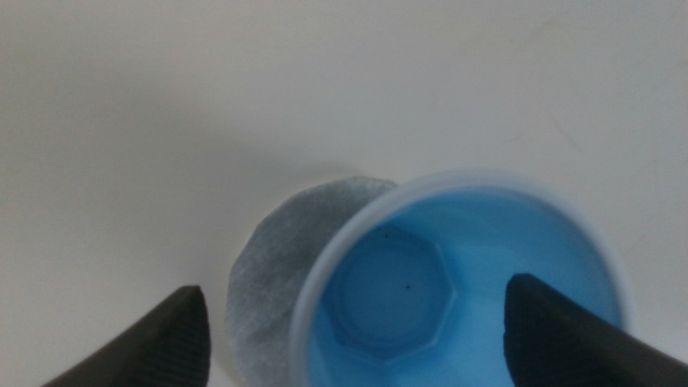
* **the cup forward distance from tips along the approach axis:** 0.06 m.
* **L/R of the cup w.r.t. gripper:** Right.
